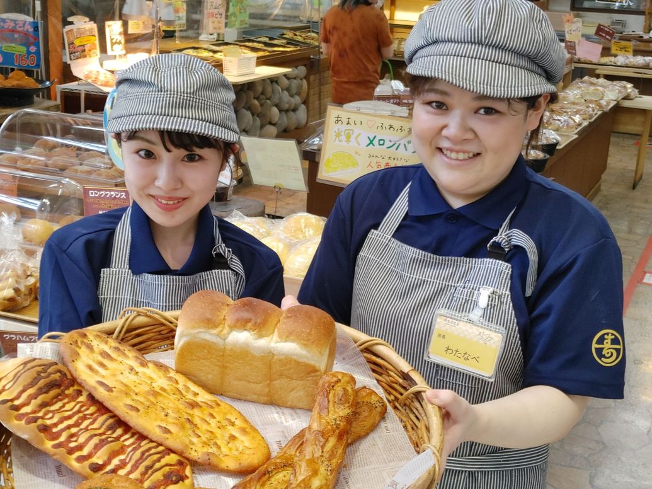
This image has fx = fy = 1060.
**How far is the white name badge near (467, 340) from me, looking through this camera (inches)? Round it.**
55 in

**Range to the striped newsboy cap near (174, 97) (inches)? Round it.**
55 in

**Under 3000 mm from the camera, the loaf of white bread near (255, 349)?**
Yep

